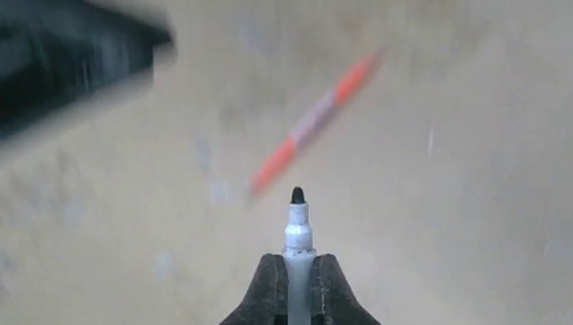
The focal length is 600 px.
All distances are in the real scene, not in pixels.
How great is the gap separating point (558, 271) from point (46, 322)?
1.202 ft

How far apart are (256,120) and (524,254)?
223 millimetres

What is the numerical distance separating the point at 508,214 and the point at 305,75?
19.3 cm

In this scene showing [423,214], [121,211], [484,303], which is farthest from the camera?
[121,211]

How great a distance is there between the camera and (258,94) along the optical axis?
0.48m

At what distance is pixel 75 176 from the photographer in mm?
512

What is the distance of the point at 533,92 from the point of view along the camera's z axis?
15.72 inches

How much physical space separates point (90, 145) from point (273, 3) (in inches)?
7.89

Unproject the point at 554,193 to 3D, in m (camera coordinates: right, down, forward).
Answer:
(0.166, 0.019, 0.362)

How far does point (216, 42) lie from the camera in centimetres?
52.6

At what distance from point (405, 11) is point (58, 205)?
0.33 meters

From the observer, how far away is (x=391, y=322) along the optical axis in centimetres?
36.0

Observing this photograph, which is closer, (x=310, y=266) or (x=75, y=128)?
(x=310, y=266)

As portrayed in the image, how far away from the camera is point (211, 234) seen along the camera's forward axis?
43.7 centimetres

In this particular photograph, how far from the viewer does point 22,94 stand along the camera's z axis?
18.8 cm

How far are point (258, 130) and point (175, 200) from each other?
84 mm

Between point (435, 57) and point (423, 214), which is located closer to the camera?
point (423, 214)

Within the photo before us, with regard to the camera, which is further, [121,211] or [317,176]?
[121,211]

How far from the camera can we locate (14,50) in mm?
183

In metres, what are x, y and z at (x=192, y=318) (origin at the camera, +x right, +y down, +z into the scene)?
(-0.065, 0.109, 0.410)

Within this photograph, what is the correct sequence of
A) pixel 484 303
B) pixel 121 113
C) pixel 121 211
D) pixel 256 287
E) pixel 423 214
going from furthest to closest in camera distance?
pixel 121 113 > pixel 121 211 > pixel 423 214 > pixel 484 303 > pixel 256 287

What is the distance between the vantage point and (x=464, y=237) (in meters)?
0.37

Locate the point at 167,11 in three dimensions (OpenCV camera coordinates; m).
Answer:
(-0.110, -0.140, 0.569)
